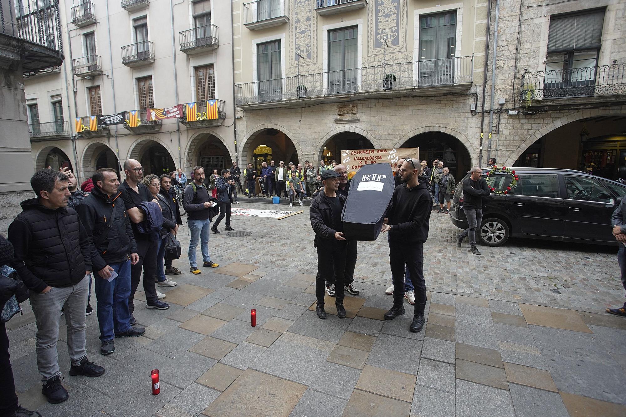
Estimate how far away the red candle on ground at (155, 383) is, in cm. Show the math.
Edge pixels: (154, 369), (156, 394)
Real span ≈ 22.3 cm
Span in the image = √((156 - 154)² + (394 - 369)²) = 25 px
Focal length ≈ 330 px
Distance = focal length · real span / span in the image = 330 · 22.3 / 25 = 294.4 cm
